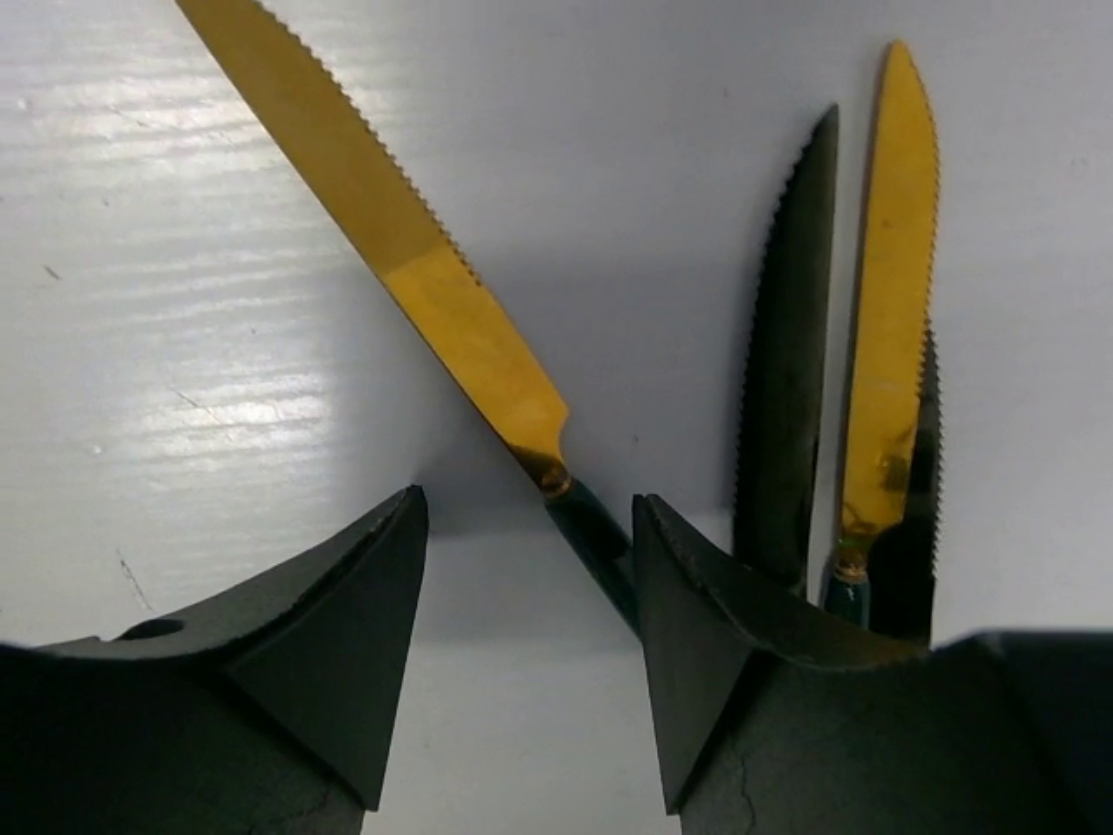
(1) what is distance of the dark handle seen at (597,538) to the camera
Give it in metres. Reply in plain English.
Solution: Looking through the camera, the dark handle seen at (597,538) is about 0.152 m away.
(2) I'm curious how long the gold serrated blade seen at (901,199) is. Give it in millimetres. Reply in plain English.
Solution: Judging from the image, the gold serrated blade seen at (901,199) is about 102 mm long.
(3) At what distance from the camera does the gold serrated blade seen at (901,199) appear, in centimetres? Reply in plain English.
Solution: Measured from the camera, the gold serrated blade seen at (901,199) is 13.0 cm away.
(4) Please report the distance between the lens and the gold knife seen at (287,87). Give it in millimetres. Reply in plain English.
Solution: The gold knife seen at (287,87) has a depth from the camera of 114 mm.
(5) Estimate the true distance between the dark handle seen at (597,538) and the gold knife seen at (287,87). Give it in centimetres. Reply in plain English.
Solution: The distance separating the dark handle seen at (597,538) and the gold knife seen at (287,87) is roughly 10.6 cm.
